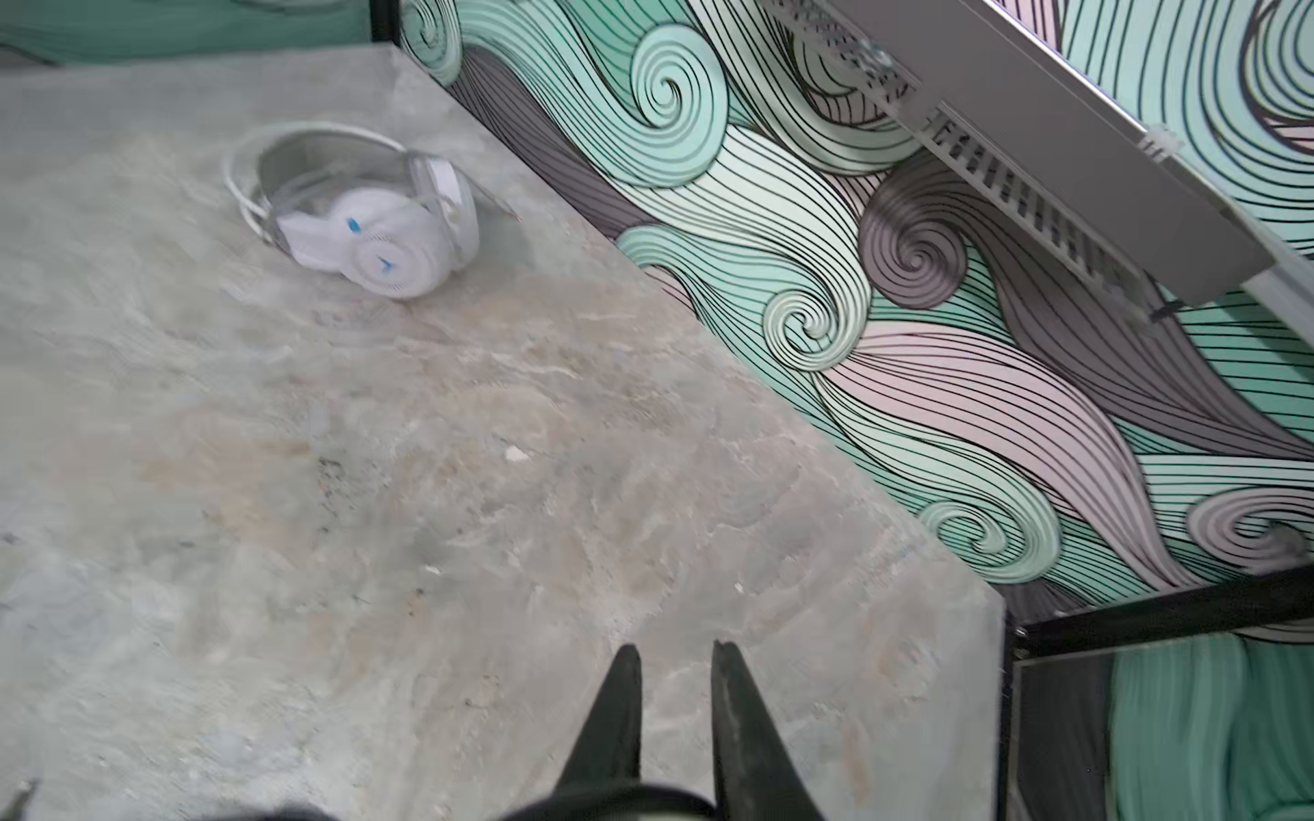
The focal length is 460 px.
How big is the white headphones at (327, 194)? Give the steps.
Physical size ~ 27.3 cm
Opposite edges: (224, 156), (477, 251)
Apparent size = sqrt((477 - 224)**2 + (251 - 156)**2) = 270 px
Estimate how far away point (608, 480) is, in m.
0.459
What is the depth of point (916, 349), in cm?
53.0
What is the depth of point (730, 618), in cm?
43.8
